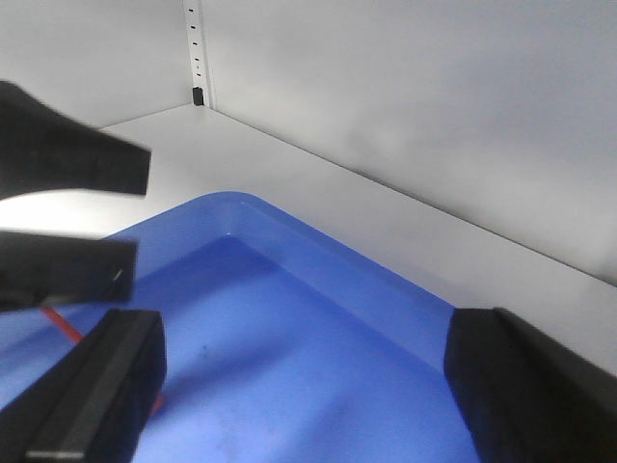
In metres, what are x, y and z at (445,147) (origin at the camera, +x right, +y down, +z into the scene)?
(0.115, -0.057, 0.400)

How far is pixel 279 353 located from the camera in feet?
0.94

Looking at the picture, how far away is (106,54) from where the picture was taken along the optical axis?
53.3 centimetres

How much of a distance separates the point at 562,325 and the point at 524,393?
0.28 meters

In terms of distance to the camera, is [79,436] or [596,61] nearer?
[79,436]

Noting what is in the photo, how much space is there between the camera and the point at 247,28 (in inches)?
20.71

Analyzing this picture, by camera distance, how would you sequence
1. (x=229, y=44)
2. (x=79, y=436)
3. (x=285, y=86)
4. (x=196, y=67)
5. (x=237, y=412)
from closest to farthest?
1. (x=79, y=436)
2. (x=237, y=412)
3. (x=285, y=86)
4. (x=229, y=44)
5. (x=196, y=67)

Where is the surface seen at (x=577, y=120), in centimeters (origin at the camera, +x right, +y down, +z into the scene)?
(17.9, -6.4, 32.0)

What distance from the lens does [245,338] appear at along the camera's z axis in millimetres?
296

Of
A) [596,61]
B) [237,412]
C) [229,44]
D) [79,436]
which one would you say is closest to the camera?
[79,436]

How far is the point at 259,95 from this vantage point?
0.55 meters

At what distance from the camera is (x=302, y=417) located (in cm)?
25.2

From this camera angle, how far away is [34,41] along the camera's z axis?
47.8 cm

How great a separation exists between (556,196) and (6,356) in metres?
0.38

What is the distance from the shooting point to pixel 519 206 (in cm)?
37.3

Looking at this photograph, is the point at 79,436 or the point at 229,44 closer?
the point at 79,436

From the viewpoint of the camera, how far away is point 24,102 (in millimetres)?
177

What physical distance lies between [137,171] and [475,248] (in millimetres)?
280

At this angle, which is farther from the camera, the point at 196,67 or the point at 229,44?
the point at 196,67

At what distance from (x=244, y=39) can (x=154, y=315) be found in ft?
1.60

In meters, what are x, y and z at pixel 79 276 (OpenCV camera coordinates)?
(-0.073, 0.019, 0.153)

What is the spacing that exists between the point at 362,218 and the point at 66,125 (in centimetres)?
27.9

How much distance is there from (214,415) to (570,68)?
30.4 cm
